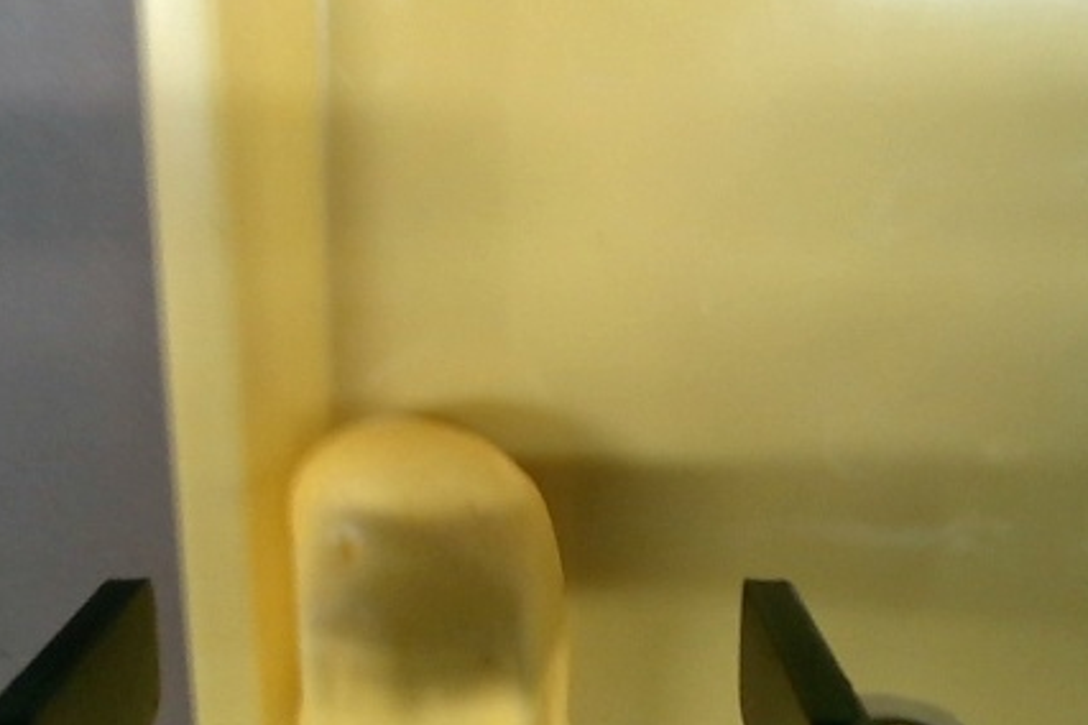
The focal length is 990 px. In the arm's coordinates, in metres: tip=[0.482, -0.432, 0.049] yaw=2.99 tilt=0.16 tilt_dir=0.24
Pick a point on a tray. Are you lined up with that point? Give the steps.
Tray: at (775, 113)
Where the gripper would land: (479, 573)
Offset right in the picture ≈ 0.057 m
Offset up in the picture ≈ 0.087 m
Picture right, in the arm's axes = (cos(yaw), sin(yaw)) = (cos(2.99), sin(2.99)) = (-0.989, 0.151)
Picture up, in the arm's axes = (-sin(yaw), cos(yaw)) = (-0.151, -0.989)
Move = offset right × picture right + offset up × picture up = 0.057 × (-0.989, 0.151) + 0.087 × (-0.151, -0.989) = (-0.070, -0.077) m
Target = tip + move = (0.482, -0.432) + (-0.070, -0.077) = (0.412, -0.509) m
Distance to move = √((-0.070)² + (-0.077)²) = 0.104 m
Lined up (within 0.02 m)? 0.104 ≥ 0.02, so no
